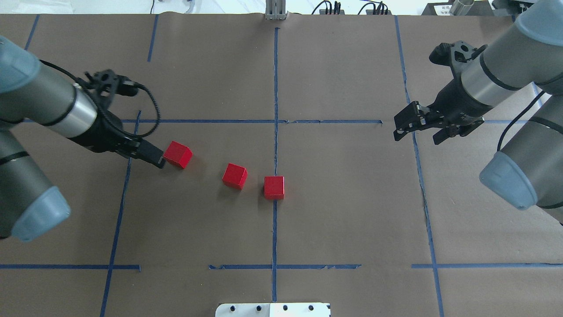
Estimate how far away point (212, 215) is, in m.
0.799
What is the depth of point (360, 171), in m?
0.847
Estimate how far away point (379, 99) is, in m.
0.929
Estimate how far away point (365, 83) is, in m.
0.943
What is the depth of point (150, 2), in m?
1.196
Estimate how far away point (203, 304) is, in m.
0.726
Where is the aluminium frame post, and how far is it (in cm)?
(275, 9), 99.0 cm
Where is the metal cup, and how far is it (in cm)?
(458, 7), 107.8 cm
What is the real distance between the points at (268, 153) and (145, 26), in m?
0.614
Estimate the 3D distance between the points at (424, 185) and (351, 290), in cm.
34.0
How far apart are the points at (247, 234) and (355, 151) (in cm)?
37.2
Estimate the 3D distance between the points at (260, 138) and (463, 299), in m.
0.648
